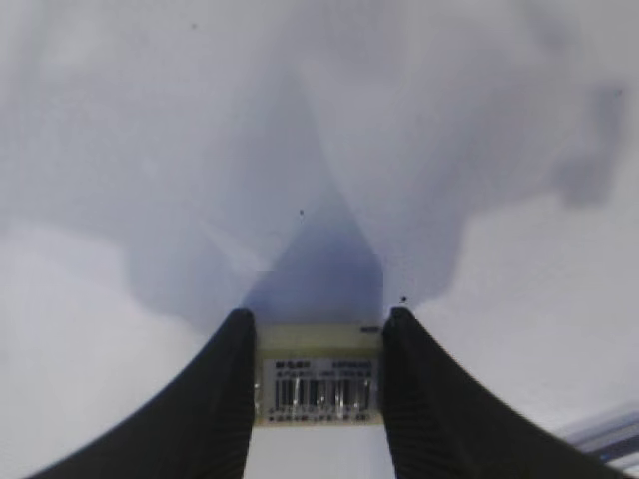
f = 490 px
- Tell me how far the end effector's fingertips are from the pale yellow eraser at <317, 385>.
- 1.5 centimeters
